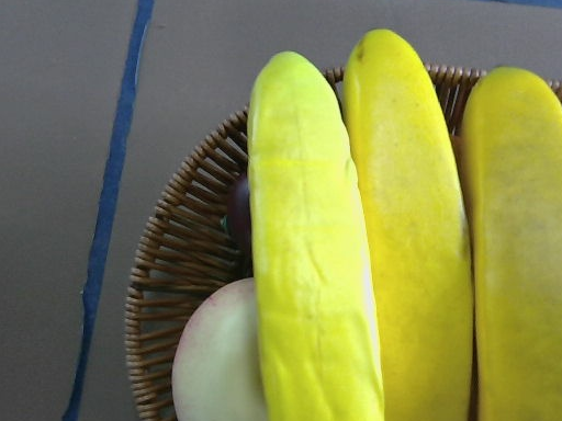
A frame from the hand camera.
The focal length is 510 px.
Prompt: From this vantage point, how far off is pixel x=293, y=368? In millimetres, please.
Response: 125 mm.

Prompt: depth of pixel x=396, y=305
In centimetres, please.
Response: 16.0 cm.

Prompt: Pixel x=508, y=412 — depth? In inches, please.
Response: 5.8 in.

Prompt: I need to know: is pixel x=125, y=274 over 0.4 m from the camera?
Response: No.

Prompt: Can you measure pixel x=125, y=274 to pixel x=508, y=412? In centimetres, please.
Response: 20.0 cm.

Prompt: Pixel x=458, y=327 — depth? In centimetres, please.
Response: 15.8 cm.

